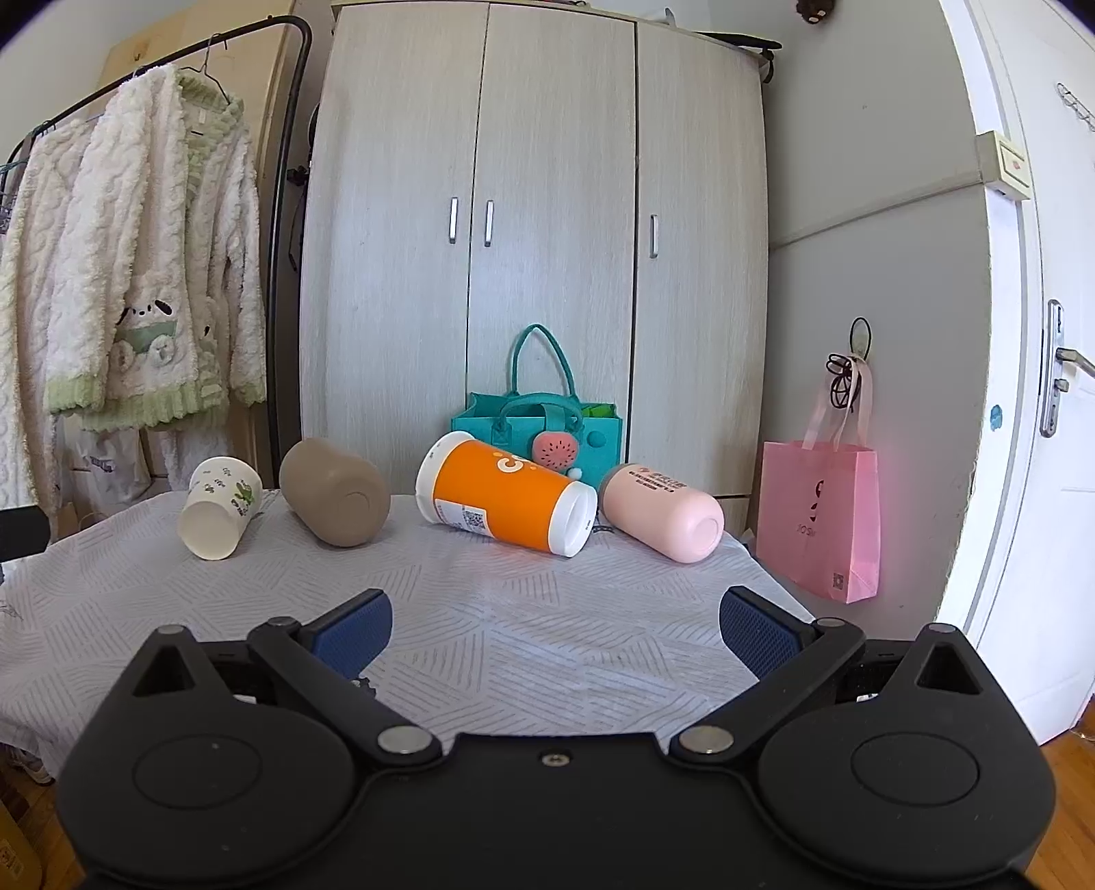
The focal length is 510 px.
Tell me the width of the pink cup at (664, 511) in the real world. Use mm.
58 millimetres.

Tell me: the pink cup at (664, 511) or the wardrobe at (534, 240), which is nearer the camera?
The pink cup.

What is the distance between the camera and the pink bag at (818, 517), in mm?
834 millimetres.

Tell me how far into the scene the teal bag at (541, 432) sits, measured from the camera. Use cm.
84.4 centimetres.

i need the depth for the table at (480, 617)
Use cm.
29.6 centimetres.

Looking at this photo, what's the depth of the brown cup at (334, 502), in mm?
364 millimetres.

